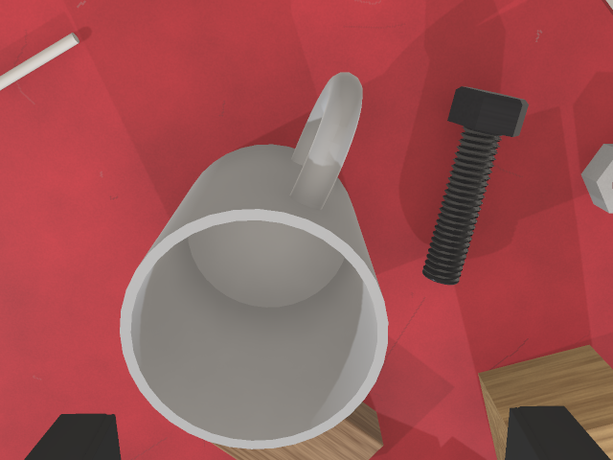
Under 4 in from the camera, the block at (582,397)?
No.

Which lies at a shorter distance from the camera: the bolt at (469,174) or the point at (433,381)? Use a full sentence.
Weighing the bolt at (469,174) against the point at (433,381) for camera distance, the nearer is the bolt at (469,174).

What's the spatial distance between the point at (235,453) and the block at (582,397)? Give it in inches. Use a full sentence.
A string stretched from the point at (235,453) to the block at (582,397) would measure 5.8 in.

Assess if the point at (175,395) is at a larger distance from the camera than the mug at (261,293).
No.

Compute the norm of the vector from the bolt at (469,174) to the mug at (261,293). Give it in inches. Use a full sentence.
distance from the bolt at (469,174) to the mug at (261,293) is roughly 3.9 in

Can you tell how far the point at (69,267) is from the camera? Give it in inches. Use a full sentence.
From where the picture was taken, the point at (69,267) is about 10.1 in away.

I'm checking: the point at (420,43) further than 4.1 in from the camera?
Yes.

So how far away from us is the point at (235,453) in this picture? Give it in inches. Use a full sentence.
The photo places the point at (235,453) at a depth of 10.1 in.

